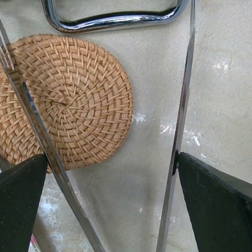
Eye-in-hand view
1. how far ahead along the gripper direction is the woven coaster at (55,102)
(in cm) Digits only.
4.0
2. Should you shift left or right to be lined up with the woven coaster at (55,102)?
left
